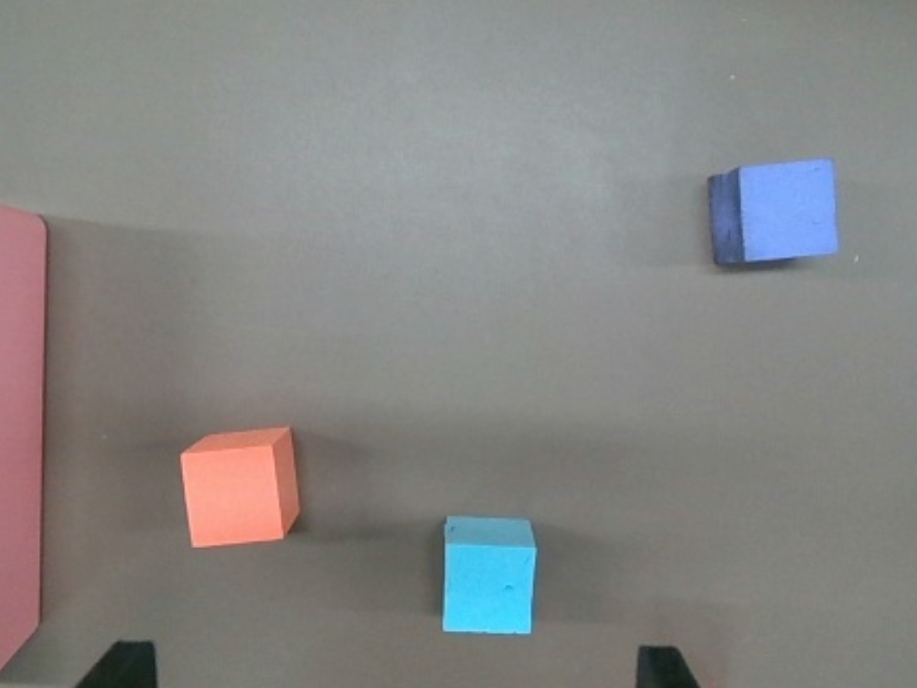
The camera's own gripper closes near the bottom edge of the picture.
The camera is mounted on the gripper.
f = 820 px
How much does the wrist need to advance for the fingertips to be even with the blue block at (x=489, y=548)? 13.8 inches or so.
Looking at the image, is the blue block at (x=489, y=548) situated on the gripper's left or right? Right, judging by the image.
